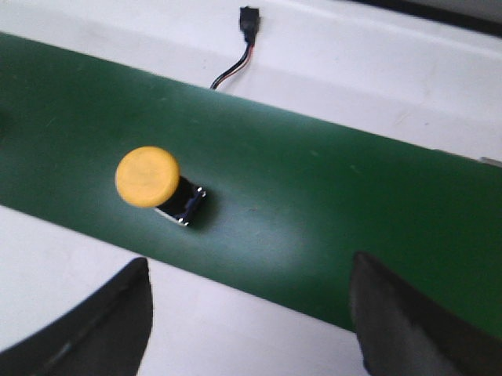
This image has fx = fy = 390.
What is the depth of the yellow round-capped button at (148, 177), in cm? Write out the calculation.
True span ≈ 3.6 cm
Edges: (115, 177), (179, 177)
Span in the image = 179 - 115 = 64 px
Distance from the camera = focal length × true span / span in the image = 390 × 3.6 / 64 = 21.9 cm
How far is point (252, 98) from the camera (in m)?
0.390
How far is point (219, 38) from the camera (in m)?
0.412
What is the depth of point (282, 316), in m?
0.336
